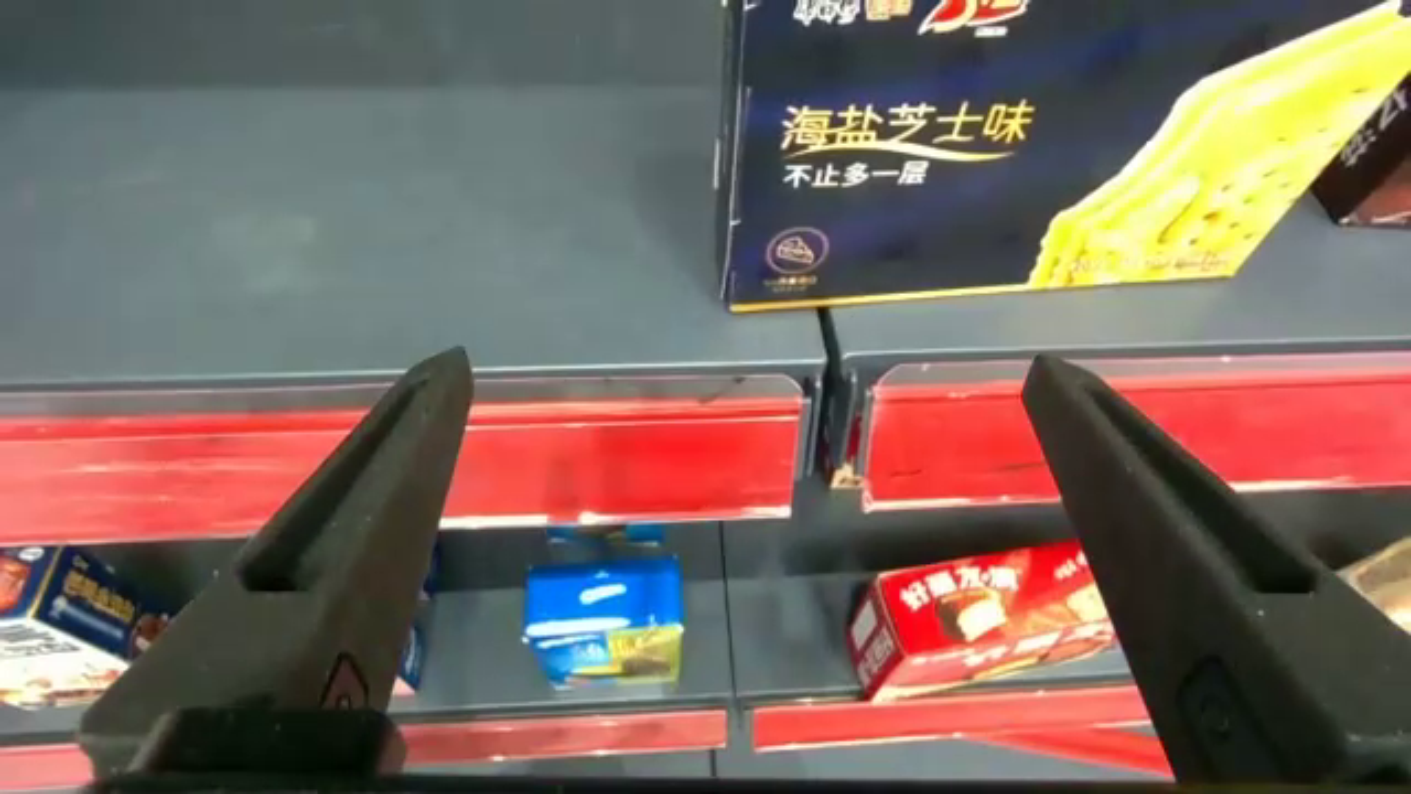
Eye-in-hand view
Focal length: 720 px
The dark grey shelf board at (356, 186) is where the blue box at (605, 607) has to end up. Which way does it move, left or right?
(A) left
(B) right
A
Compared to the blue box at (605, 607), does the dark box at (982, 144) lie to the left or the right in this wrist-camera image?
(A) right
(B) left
A
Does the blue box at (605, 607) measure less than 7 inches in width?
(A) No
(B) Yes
B
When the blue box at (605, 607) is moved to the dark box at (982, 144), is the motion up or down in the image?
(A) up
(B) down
A
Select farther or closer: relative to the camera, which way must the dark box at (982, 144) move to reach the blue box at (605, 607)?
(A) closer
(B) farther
B
